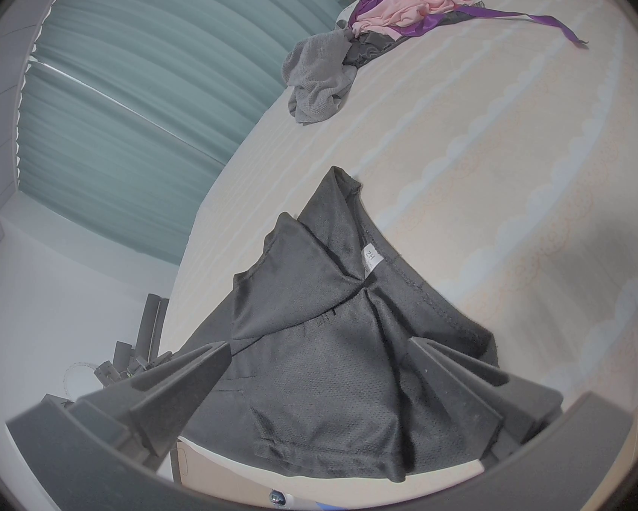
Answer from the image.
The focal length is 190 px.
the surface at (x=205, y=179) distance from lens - 153.5 centimetres
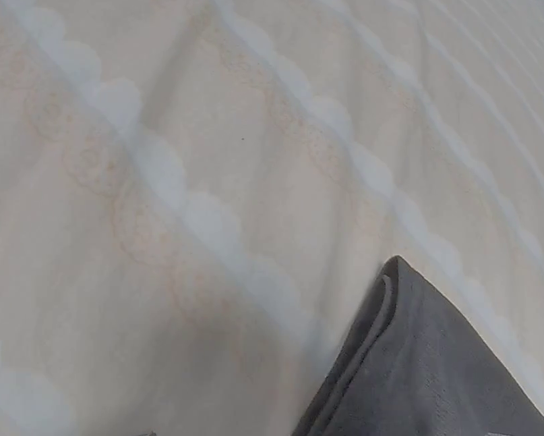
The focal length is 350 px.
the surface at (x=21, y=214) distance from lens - 9.6 centimetres
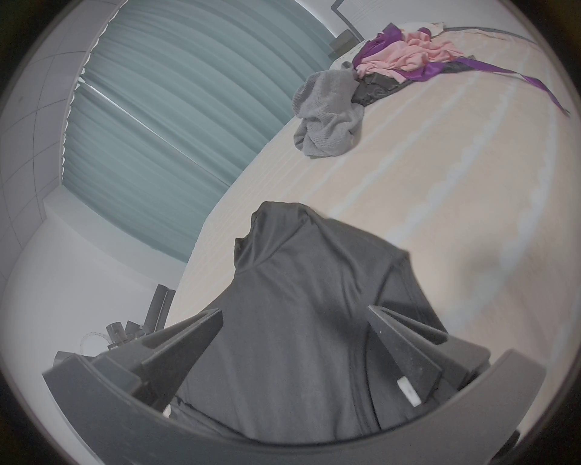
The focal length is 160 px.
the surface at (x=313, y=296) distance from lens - 14.1 centimetres
